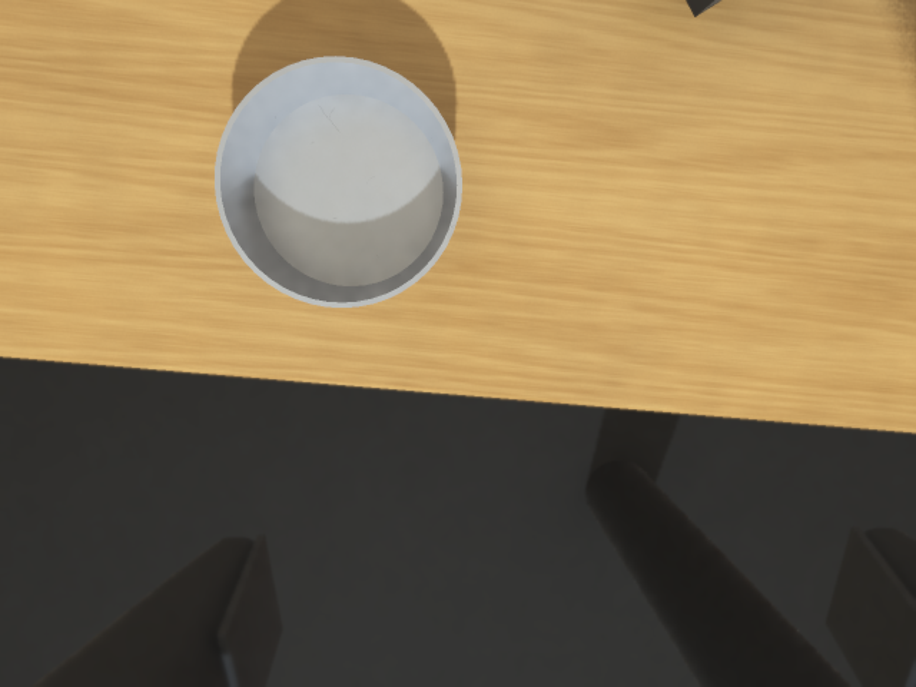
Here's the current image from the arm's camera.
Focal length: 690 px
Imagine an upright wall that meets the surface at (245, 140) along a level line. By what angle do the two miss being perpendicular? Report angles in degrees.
82
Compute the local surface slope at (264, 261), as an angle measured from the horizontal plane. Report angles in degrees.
83
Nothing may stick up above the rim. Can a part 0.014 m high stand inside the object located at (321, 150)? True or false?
True
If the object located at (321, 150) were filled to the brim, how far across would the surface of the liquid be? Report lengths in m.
0.076
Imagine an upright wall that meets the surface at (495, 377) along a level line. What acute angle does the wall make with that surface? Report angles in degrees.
90
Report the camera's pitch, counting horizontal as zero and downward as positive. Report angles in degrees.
82
